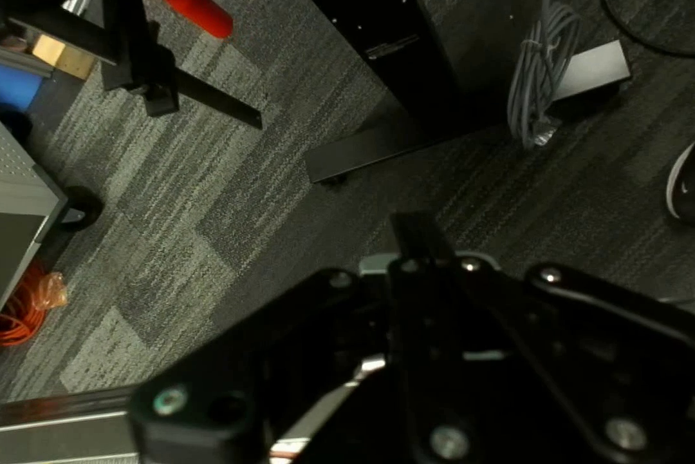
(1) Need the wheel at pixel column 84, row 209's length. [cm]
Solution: roughly 12.7cm
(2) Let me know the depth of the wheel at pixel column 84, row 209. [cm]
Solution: roughly 129.8cm
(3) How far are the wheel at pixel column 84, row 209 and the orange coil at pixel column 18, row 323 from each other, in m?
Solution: roughly 0.412m
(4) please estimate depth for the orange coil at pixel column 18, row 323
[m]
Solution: roughly 1.379m
